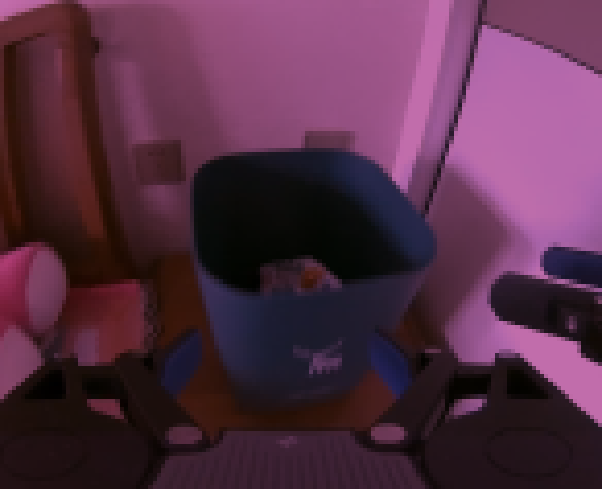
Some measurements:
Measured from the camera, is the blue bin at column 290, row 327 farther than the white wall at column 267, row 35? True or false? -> False
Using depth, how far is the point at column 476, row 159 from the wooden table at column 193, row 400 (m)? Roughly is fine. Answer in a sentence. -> The 3D distance between the point at column 476, row 159 and the wooden table at column 193, row 400 comes to 0.56 m.
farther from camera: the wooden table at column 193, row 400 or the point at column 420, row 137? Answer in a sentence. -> Of the wooden table at column 193, row 400 and the point at column 420, row 137, the camera is farther from the point at column 420, row 137.
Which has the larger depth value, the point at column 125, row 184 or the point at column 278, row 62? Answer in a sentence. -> Between the point at column 278, row 62 and the point at column 125, row 184, the one that lies farther from the camera is the point at column 125, row 184.
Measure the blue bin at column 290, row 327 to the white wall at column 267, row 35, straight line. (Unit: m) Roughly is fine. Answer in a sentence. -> The distance separating the blue bin at column 290, row 327 and the white wall at column 267, row 35 is roughly 0.40 m.
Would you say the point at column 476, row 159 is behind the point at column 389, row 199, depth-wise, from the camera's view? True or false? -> True
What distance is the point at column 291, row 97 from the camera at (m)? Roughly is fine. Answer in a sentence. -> From where the picture was taken, the point at column 291, row 97 is about 0.51 m away.
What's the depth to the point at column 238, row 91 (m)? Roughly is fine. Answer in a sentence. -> The depth at the point at column 238, row 91 is 0.48 m.
